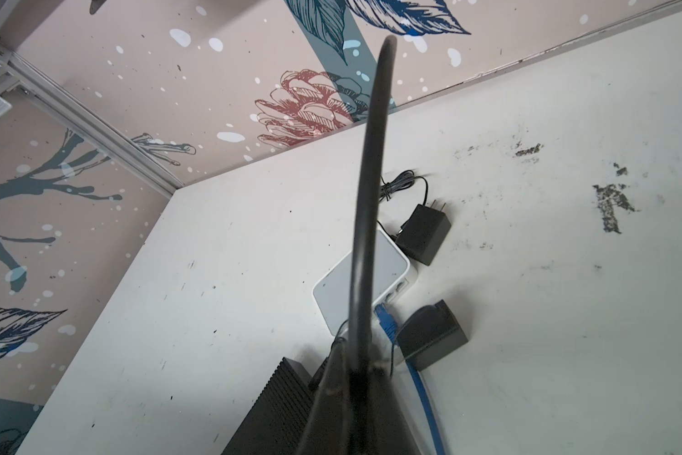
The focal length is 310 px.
> Estimate the black plug at <426, 227>'s real width, not how big it looks in the image. Report lengths in centimeters.
~4.0 cm.
> If I'm looking through this camera, how far away is the black plug at <426, 227>, in centimeters?
~30.9 cm.
